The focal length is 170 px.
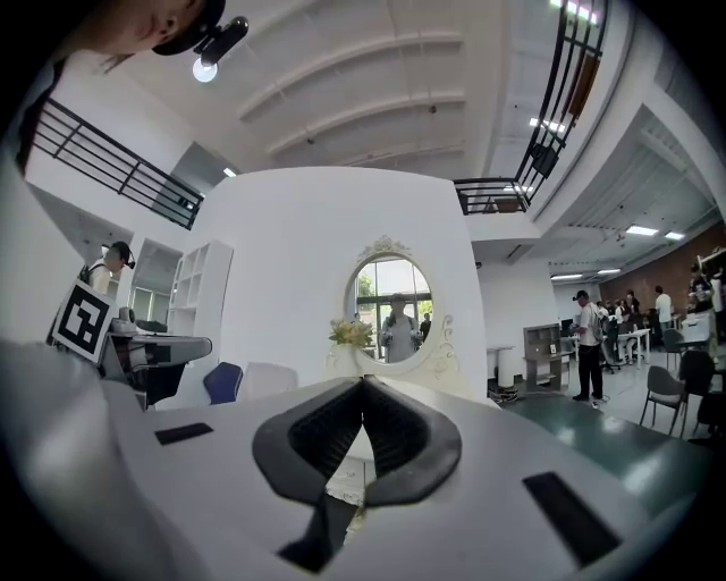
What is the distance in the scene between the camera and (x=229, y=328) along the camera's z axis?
3.982 ft

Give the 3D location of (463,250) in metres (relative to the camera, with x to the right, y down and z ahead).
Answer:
(0.521, -0.216, 0.787)

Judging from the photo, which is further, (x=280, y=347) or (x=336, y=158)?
(x=336, y=158)

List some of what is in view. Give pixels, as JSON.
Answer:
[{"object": "mirror", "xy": [391, 305]}]

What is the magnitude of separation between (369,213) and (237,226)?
1.454 m

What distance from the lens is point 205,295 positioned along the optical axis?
117.2 cm

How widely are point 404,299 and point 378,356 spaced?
1.030 feet

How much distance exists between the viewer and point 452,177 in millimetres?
4418

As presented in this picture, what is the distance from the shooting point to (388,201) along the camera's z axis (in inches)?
38.55

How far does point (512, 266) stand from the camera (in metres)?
2.931

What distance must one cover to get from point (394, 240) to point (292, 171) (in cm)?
134.1

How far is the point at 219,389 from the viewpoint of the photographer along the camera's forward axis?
3.056ft

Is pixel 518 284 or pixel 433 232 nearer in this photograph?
pixel 433 232

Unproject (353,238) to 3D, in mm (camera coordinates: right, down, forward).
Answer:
(-47, -317, 987)

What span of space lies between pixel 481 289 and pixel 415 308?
3.125 metres

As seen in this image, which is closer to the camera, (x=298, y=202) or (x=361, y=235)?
(x=361, y=235)

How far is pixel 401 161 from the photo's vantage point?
4.127 metres

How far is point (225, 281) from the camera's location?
134.2 cm
